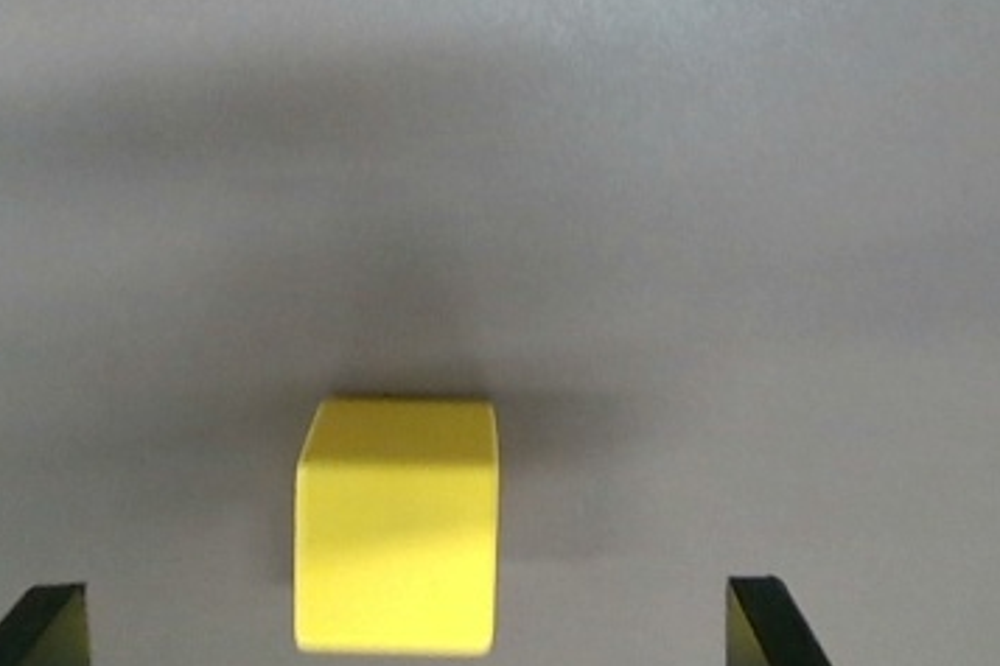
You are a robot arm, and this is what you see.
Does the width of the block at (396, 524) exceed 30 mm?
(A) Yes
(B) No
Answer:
A
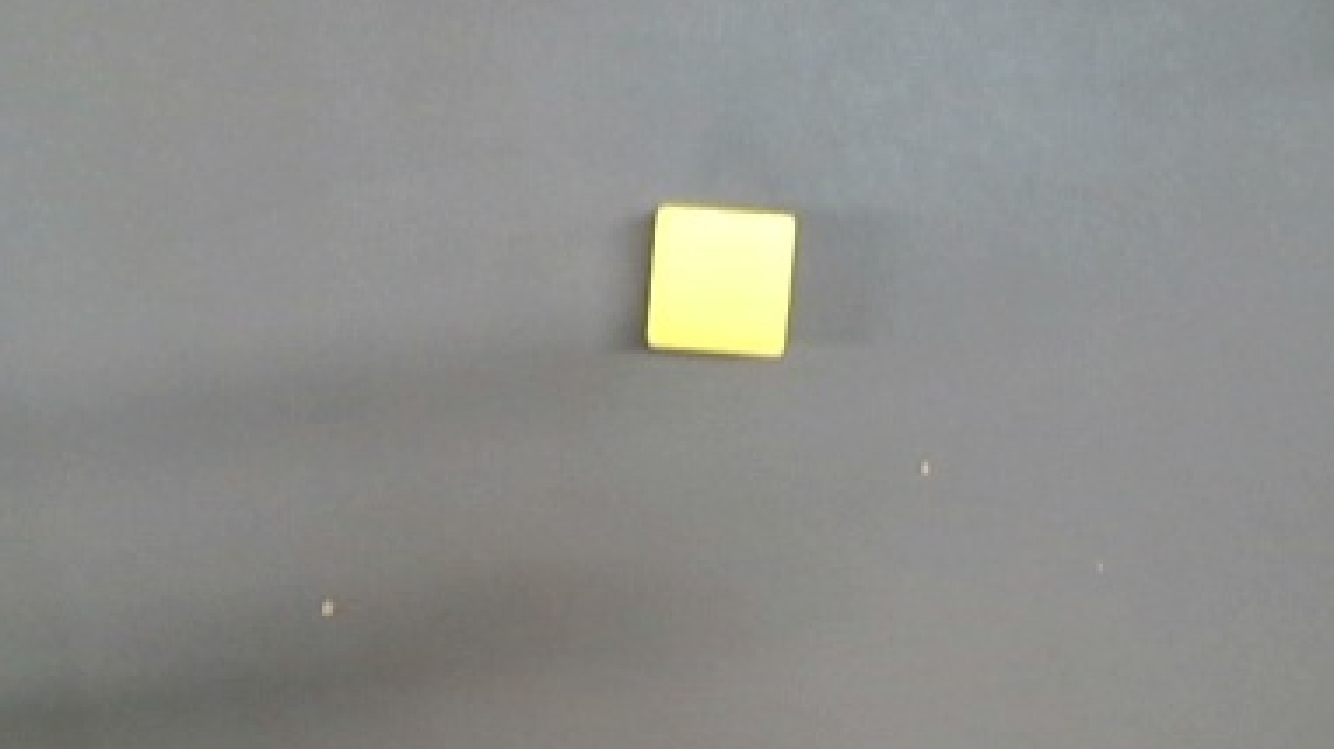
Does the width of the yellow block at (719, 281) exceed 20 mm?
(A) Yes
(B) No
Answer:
A
